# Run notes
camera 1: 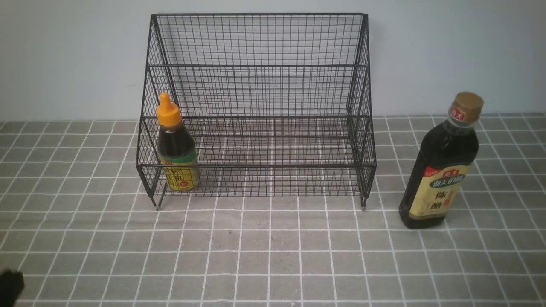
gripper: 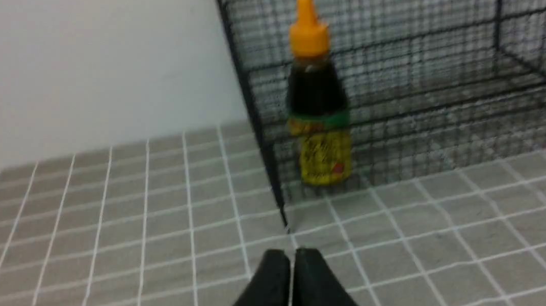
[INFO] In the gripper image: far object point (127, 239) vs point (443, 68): Point (443, 68).
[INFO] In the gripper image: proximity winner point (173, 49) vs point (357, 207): Point (357, 207).
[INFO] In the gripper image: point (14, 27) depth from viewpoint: 20 in.
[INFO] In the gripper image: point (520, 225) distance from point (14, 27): 22 in.
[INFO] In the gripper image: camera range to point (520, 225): 16 in.
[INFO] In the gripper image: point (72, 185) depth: 22 in.
